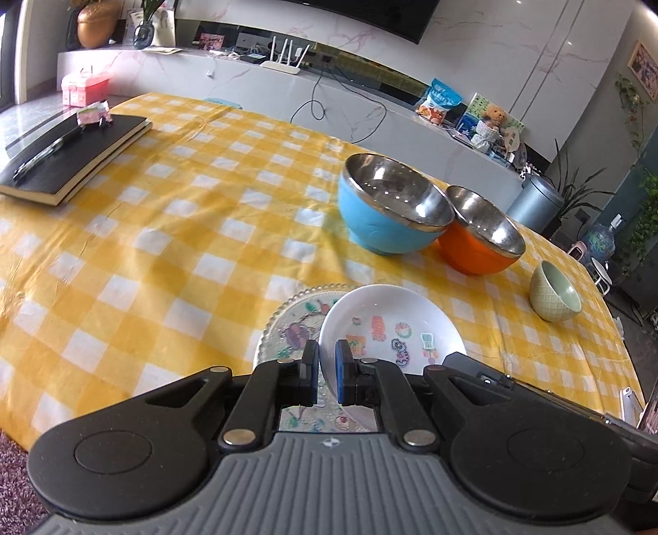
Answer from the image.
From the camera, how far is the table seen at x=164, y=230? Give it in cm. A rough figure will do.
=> 25 centimetres.
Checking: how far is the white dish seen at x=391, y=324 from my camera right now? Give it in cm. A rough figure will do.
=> 19 centimetres.
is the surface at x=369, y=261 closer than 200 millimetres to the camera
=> No.
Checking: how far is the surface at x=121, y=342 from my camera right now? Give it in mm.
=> 172 millimetres.
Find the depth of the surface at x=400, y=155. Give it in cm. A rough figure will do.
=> 151 centimetres.
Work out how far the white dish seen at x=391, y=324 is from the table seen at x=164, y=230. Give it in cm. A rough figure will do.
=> 21 centimetres.
